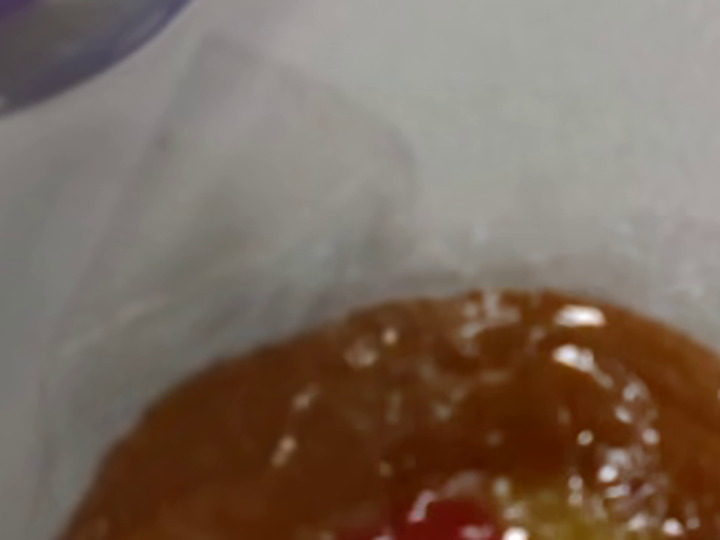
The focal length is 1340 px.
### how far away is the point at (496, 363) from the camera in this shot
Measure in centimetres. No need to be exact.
10 centimetres

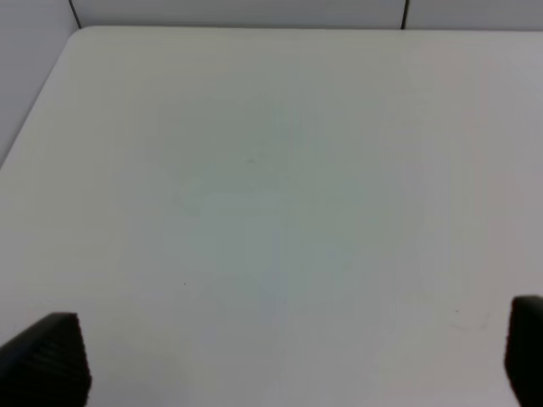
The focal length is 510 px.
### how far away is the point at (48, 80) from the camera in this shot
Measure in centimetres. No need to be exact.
51 centimetres

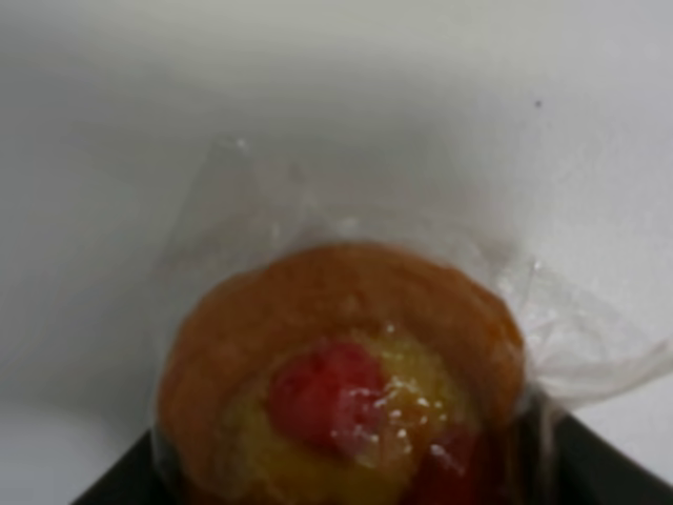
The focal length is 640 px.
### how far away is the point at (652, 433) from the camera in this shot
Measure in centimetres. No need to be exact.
10 centimetres

